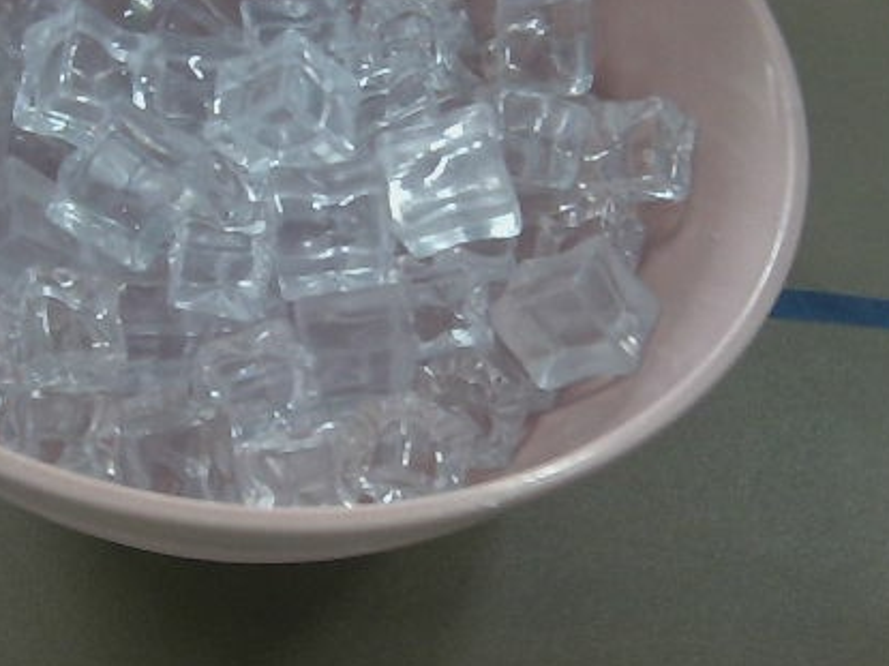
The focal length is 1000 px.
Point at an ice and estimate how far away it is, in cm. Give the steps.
Position in the image: (573, 315)
Endpoints: (531, 259), (621, 373)
Apparent span = √((621 − 531)² + (373 − 259)²) = 145 px
Physical span ≈ 3.0 cm
Distance = focal length × physical span ÷ apparent span = 1000 × 3.0 ÷ 145 = 20.7 cm
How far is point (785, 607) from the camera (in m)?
0.245
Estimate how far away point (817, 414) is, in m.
0.274
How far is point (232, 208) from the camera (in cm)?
20.2
